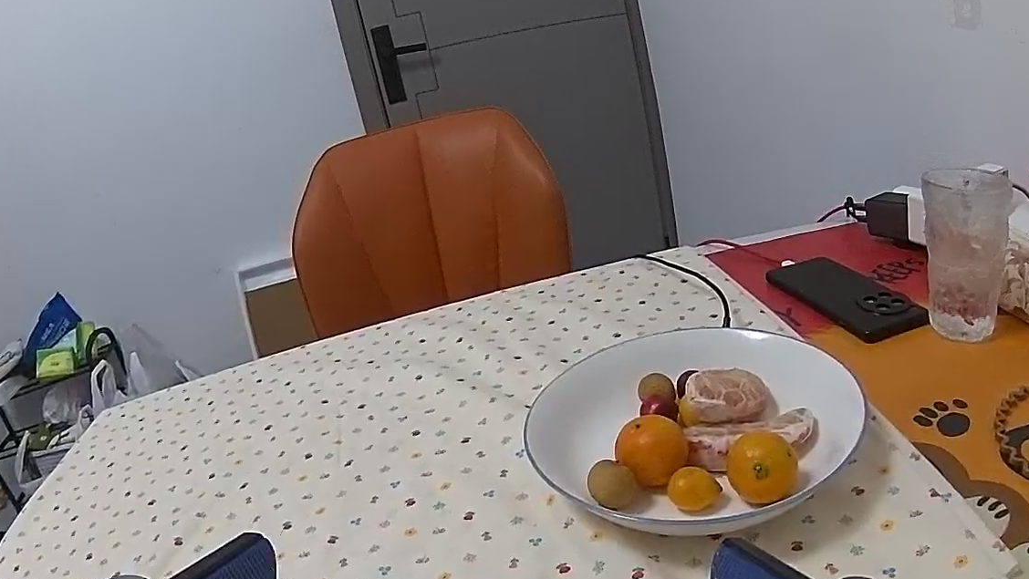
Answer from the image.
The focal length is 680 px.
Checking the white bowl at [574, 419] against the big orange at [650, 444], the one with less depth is the big orange.
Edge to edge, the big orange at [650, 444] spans 39 mm.
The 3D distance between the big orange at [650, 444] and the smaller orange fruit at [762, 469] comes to 66 mm.
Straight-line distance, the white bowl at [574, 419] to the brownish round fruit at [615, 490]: 87 mm.
